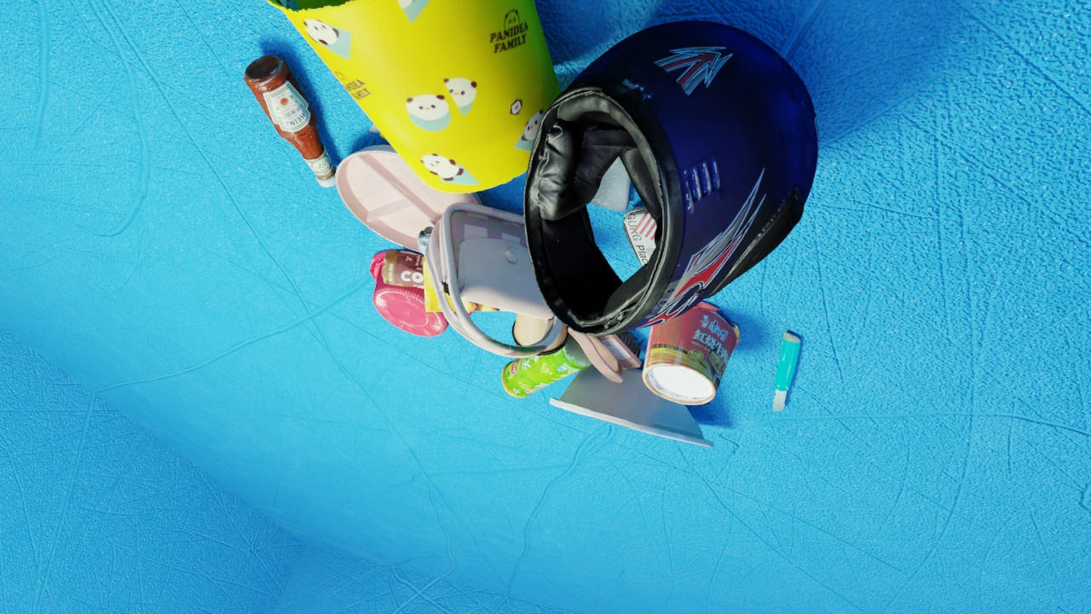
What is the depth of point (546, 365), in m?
1.317
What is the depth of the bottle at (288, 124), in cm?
106.3
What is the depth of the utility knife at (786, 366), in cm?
119.7
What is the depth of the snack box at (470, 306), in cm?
118.5
